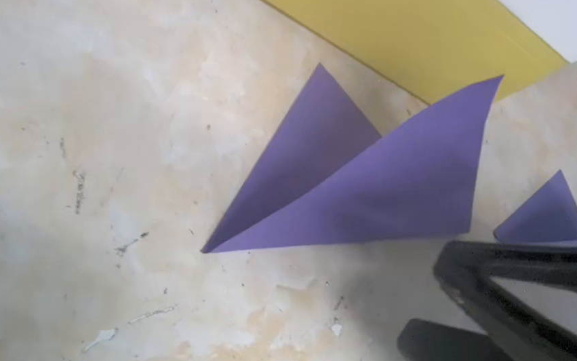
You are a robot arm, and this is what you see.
Would you say the spot at (350,289) is behind the spot at (95,102), depth-wise, from the camera's view?
a) No b) Yes
Answer: b
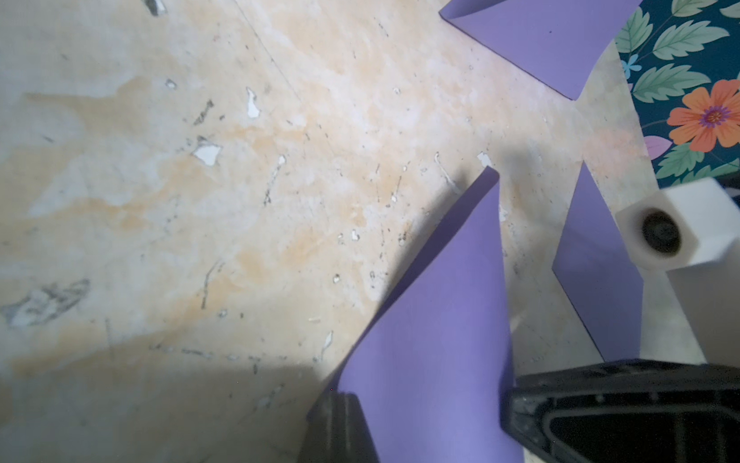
Would you say the spot at (336,272) is behind the spot at (4,446), depth-wise, from the camera's view?
a) Yes b) No
Answer: a
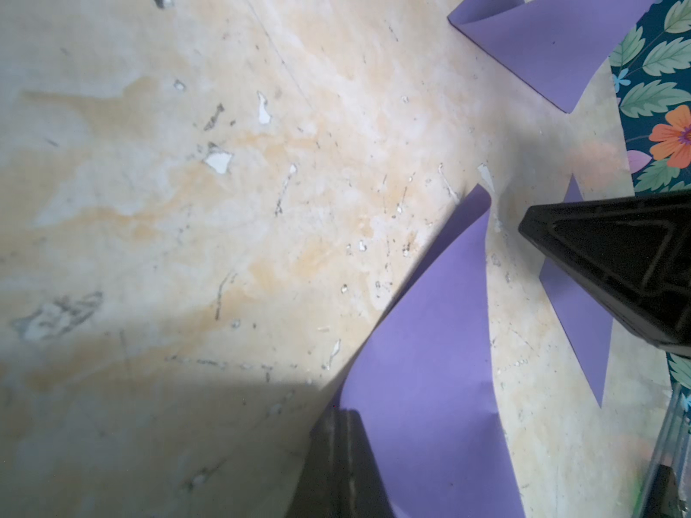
Would you say the spot at (521,102) is behind the spot at (637,260), depth-wise, from the camera's view?
a) No b) Yes
Answer: b
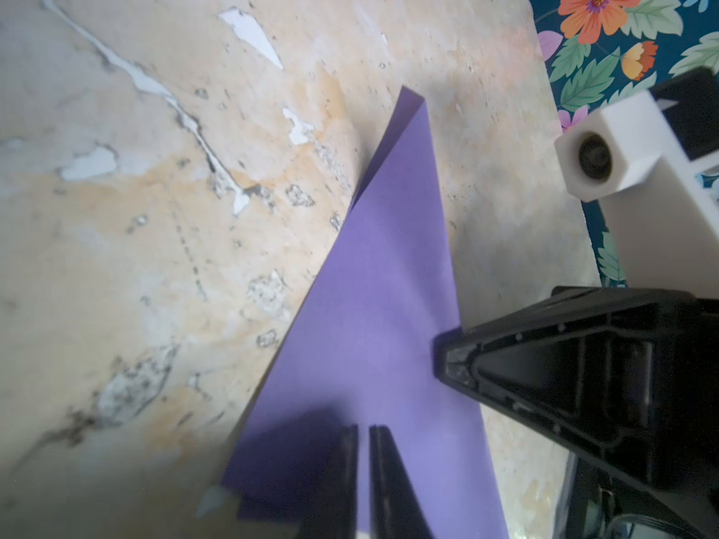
Would you say the spot at (523,444) is behind the spot at (66,270), depth-wise, from the camera's view?
a) Yes b) No
Answer: a
